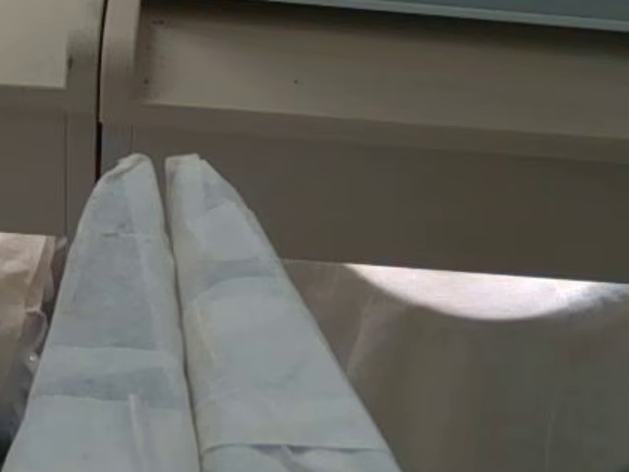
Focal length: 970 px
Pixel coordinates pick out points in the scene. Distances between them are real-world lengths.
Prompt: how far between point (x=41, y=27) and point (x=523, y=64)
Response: 0.235 metres.

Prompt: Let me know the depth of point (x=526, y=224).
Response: 0.514 metres.

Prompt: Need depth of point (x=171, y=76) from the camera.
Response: 0.459 metres.

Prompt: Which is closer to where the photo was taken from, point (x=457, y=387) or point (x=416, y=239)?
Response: Point (x=416, y=239).

